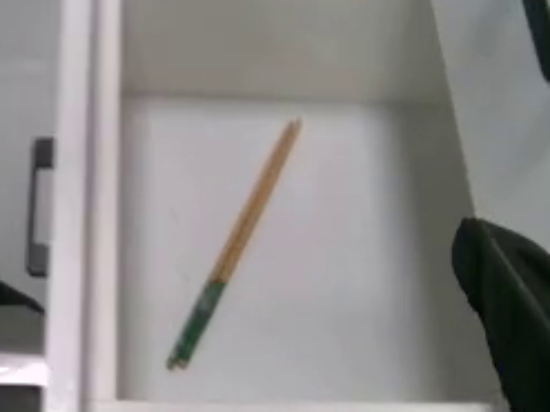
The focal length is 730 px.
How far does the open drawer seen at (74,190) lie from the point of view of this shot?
37.5 centimetres.

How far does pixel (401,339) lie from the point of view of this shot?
56.7 centimetres.

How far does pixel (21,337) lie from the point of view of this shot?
65.3 centimetres.

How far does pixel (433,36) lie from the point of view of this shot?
58.5 centimetres.

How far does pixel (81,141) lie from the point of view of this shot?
39.0 centimetres.

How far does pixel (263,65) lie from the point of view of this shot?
59.4 centimetres.

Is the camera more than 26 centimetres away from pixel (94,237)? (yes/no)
Yes.

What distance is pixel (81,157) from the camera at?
38.6 centimetres.

